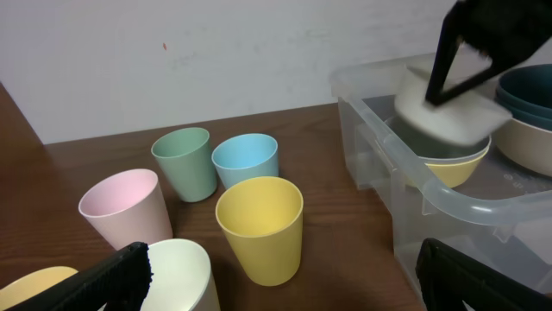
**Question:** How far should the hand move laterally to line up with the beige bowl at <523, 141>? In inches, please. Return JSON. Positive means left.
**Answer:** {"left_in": -10.7}

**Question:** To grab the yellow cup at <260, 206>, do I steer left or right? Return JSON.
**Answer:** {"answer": "left"}

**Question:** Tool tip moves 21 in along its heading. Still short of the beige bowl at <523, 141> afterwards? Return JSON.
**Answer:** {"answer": false}

